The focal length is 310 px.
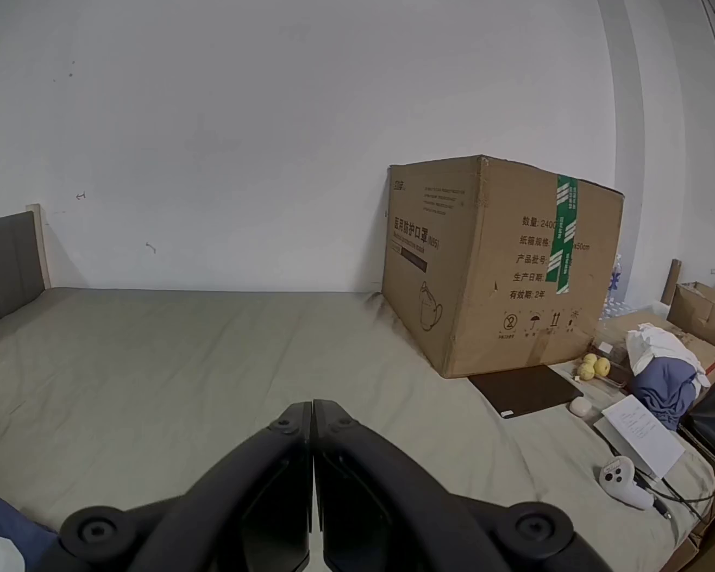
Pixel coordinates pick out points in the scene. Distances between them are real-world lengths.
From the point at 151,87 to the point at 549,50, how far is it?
1829 millimetres

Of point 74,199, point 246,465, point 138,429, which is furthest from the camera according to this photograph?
point 74,199

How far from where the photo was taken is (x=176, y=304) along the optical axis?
94.1 centimetres

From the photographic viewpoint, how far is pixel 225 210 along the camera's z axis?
104.0 cm

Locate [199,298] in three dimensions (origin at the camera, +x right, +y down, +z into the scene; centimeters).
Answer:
(-56.3, 5.0, 101.0)

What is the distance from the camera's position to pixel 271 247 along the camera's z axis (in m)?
1.122

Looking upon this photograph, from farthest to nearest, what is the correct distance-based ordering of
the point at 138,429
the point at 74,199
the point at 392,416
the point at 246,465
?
the point at 74,199 > the point at 392,416 > the point at 138,429 > the point at 246,465

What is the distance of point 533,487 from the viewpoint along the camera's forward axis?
1.277ft

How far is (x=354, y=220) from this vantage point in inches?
45.64

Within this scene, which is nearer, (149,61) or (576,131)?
(149,61)

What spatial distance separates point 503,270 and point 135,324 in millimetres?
1004

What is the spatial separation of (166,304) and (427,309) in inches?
33.33

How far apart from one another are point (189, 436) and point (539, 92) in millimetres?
1804

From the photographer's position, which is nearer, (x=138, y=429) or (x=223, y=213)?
(x=138, y=429)

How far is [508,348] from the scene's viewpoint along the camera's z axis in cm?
71.1

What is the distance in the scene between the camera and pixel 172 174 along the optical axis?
3.112ft

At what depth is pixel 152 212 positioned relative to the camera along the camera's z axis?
0.973m

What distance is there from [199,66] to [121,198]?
59.2 centimetres

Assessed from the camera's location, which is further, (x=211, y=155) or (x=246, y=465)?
(x=211, y=155)

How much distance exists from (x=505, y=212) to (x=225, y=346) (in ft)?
2.393

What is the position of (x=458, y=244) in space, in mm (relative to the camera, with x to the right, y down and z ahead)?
(224, -90, 659)

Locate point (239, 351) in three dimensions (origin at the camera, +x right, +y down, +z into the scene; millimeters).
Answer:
(-290, 167, 720)

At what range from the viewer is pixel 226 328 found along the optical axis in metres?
0.829
